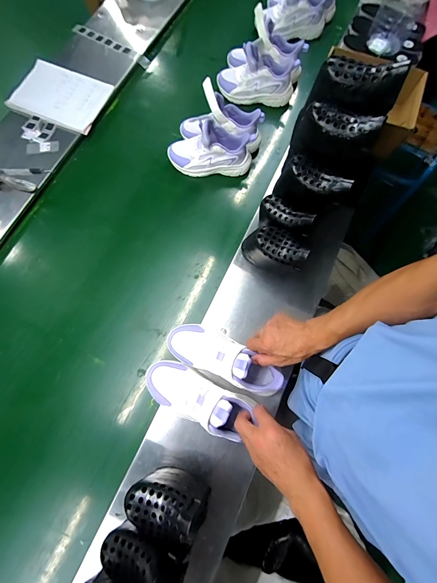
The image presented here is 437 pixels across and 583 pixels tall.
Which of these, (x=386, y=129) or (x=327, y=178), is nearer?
(x=327, y=178)

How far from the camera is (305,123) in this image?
0.52m

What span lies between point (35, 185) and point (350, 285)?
53.55 inches

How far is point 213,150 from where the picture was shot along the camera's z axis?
683 millimetres

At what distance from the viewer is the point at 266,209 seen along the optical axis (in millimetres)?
572

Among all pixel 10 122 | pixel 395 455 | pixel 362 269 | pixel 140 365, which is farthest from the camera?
pixel 362 269

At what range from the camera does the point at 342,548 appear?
310 mm

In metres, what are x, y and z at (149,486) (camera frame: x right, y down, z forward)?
(-0.114, 0.319, 0.425)

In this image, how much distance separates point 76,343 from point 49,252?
252 millimetres

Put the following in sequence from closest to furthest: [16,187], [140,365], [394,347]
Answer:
1. [394,347]
2. [140,365]
3. [16,187]

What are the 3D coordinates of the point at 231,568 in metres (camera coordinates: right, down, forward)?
(0.046, 0.936, 0.876)

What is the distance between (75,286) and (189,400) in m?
0.41

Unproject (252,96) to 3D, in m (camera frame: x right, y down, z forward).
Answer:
(0.105, -0.601, 0.798)

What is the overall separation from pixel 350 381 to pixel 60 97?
1.05 metres

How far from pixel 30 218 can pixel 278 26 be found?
0.99m

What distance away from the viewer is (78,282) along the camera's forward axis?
2.147 feet

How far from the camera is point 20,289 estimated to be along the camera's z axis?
65.4cm

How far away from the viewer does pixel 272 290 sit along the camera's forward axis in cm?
66.0

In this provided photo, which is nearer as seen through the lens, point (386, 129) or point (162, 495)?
point (162, 495)

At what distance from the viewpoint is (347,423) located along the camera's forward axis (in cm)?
31.2

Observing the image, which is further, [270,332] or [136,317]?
[136,317]

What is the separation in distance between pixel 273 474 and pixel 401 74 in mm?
703

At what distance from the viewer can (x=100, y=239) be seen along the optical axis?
2.303 ft
